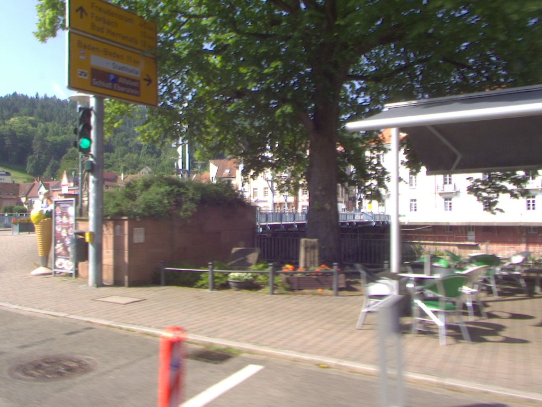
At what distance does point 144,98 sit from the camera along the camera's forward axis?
9.73 meters

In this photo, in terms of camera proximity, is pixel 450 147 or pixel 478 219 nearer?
pixel 450 147

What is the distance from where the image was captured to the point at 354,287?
9.84 meters

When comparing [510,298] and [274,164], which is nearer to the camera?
[510,298]

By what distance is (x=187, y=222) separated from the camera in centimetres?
1057

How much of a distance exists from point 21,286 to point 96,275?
151 cm

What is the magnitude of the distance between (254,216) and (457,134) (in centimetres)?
631

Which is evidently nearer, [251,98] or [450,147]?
[450,147]

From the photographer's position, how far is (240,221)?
1286cm

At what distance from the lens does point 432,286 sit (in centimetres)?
665

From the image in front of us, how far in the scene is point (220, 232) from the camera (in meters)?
12.0

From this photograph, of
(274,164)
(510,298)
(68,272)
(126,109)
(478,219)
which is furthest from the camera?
(478,219)

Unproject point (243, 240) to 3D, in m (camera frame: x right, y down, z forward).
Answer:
(-0.81, 1.00, 13.00)

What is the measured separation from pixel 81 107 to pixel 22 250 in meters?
7.12

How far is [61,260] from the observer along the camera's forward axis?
10.0 meters

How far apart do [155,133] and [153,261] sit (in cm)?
462

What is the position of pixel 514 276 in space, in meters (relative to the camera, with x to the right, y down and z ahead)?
(4.67, 1.36, 9.34)

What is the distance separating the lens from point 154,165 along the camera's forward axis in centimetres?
1121

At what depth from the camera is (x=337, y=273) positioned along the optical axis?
29.1 ft

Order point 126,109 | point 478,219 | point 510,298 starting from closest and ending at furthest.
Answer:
point 510,298 < point 126,109 < point 478,219

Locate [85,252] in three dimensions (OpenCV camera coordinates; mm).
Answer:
(-3926, 995, 9293)

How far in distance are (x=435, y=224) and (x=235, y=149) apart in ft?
163

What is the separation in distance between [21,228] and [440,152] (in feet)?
59.7
